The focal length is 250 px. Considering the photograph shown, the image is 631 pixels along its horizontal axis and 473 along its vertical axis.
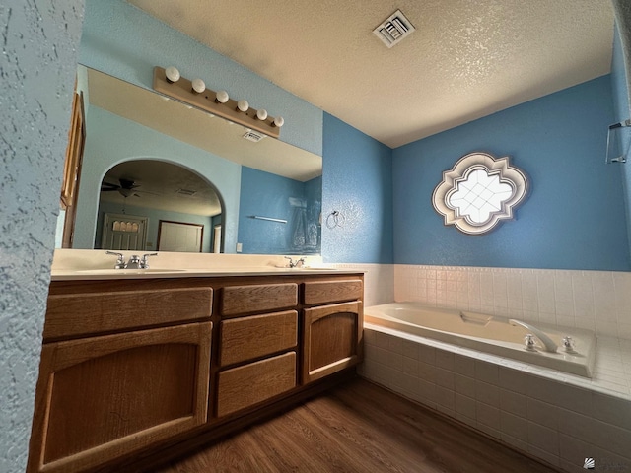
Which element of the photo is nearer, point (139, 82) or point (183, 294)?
point (183, 294)

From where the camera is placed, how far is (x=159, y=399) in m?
1.03

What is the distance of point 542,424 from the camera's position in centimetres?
112

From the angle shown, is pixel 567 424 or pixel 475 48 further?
pixel 475 48

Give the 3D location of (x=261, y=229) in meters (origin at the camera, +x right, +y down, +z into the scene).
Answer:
(-0.42, -0.06, 1.94)

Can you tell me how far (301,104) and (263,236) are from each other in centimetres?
120

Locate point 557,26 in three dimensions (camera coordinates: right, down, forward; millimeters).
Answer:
(1410, -1226, 1457)

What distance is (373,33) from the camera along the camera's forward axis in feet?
5.05

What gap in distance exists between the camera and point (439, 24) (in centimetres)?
147

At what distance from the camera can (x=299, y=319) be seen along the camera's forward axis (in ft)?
4.88

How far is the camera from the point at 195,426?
1.08 m

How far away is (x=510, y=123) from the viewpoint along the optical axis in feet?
7.20

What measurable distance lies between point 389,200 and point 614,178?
1.72 m

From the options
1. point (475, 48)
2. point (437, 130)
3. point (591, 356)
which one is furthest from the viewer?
point (437, 130)

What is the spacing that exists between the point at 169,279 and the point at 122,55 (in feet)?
4.26

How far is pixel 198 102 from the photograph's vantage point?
1594mm

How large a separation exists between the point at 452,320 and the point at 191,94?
8.64ft

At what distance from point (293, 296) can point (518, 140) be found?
231cm

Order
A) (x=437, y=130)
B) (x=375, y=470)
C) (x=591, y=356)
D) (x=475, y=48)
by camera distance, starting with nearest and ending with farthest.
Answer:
(x=375, y=470)
(x=591, y=356)
(x=475, y=48)
(x=437, y=130)

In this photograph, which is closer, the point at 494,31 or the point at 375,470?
the point at 375,470

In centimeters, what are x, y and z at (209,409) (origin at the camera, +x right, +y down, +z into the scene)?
(-48, 78, 113)

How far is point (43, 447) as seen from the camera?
0.81 metres

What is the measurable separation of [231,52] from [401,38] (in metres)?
1.13
